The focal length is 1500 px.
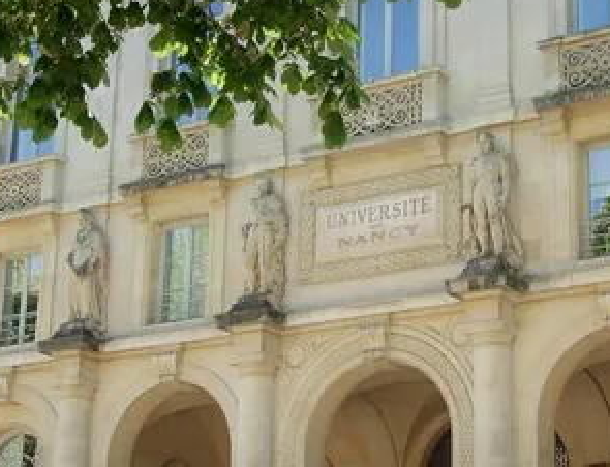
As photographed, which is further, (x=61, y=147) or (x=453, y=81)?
(x=61, y=147)

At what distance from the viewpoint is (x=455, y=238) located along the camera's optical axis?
1980cm

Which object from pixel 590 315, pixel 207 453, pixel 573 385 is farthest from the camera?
pixel 207 453

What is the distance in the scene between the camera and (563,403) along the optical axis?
22581 millimetres

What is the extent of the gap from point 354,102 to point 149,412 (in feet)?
35.9

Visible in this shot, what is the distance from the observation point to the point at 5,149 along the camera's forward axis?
25.9 m

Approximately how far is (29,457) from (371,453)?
5.43 metres

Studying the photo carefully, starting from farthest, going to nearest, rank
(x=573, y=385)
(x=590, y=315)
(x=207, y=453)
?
(x=207, y=453) > (x=573, y=385) > (x=590, y=315)

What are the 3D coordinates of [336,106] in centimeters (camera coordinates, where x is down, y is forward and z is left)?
(-111, 1314, -27)

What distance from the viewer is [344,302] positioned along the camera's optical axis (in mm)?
20497

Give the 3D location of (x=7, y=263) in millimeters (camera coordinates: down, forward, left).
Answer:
(501, 25144, 4869)

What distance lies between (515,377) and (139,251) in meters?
6.85

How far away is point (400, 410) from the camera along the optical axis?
24.4 metres

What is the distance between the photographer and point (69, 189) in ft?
80.0

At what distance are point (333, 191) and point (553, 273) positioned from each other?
12.6 ft

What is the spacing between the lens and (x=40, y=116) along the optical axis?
39.8 feet

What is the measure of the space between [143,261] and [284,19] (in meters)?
10.8

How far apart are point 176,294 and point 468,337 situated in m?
5.49

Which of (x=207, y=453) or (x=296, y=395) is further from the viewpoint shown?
(x=207, y=453)

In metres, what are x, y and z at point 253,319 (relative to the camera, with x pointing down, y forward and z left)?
(1.18, 20.65, 0.70)

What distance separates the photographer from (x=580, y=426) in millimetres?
22472

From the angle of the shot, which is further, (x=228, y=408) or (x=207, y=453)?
(x=207, y=453)

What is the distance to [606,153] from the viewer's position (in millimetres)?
19317
